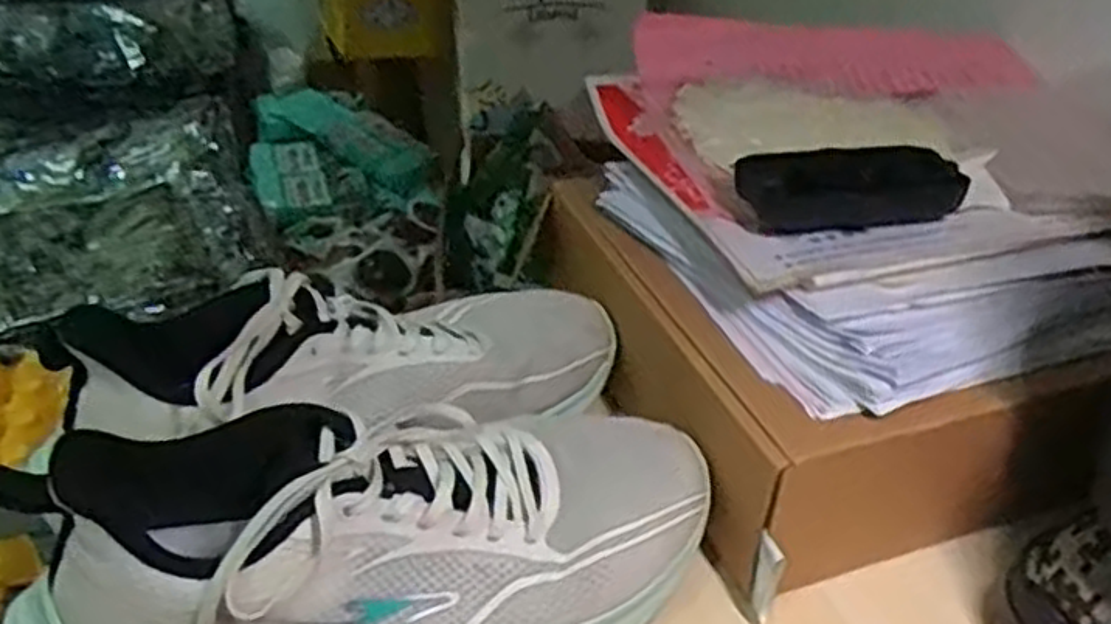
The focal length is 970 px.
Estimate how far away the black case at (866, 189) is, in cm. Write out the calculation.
Edge pixels: (736, 194), (970, 182)
Physical span ~ 11.9 cm
Apparent span = sqrt((970 - 736)**2 + (194 - 182)**2) = 234 px
Distance from the camera = focal length * physical span / apparent span = 970 * 11.9 / 234 = 49.3 cm
